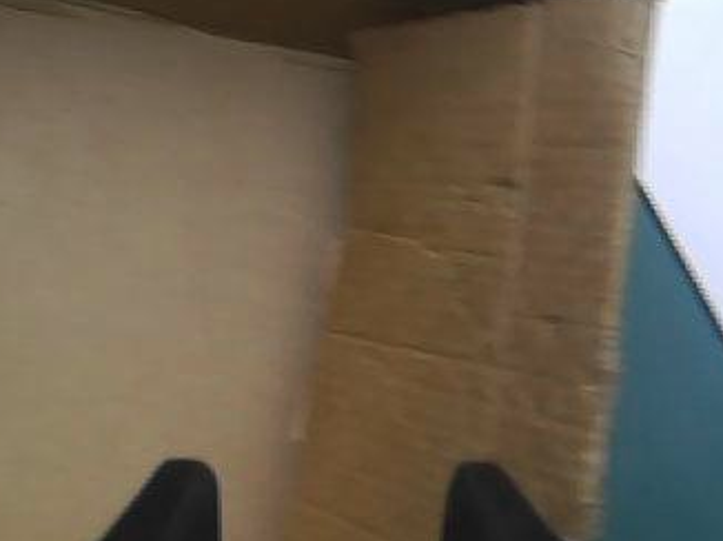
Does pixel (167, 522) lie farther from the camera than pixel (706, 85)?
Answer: no
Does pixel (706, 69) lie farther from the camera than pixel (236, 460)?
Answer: yes
